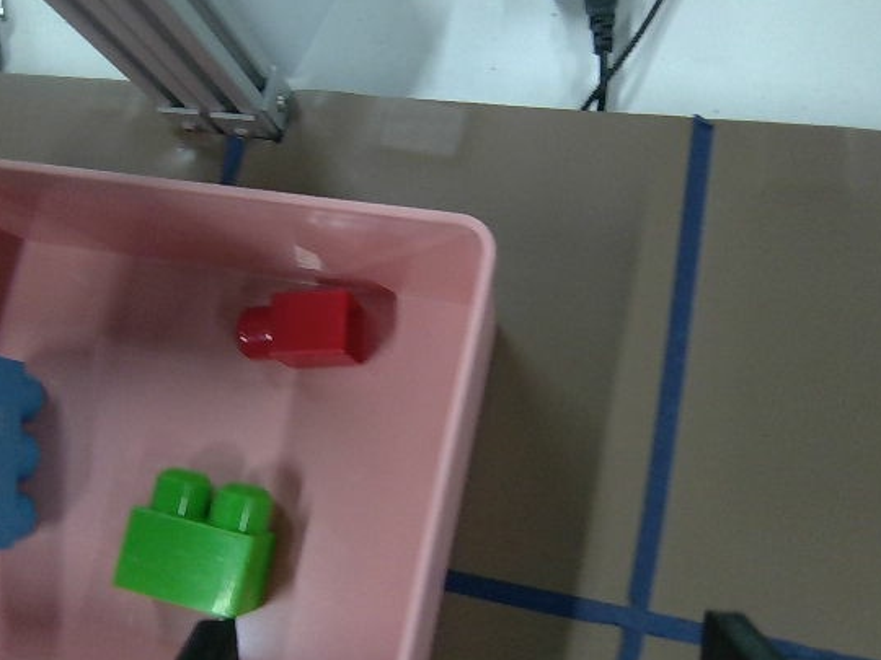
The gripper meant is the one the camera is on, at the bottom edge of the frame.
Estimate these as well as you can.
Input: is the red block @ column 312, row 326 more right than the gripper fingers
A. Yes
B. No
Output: B. No
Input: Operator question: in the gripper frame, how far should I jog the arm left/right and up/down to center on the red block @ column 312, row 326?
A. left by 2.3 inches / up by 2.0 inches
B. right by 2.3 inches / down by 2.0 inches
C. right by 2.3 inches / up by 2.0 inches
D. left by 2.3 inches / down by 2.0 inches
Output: A. left by 2.3 inches / up by 2.0 inches
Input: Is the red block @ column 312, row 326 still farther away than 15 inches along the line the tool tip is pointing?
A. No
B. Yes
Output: A. No
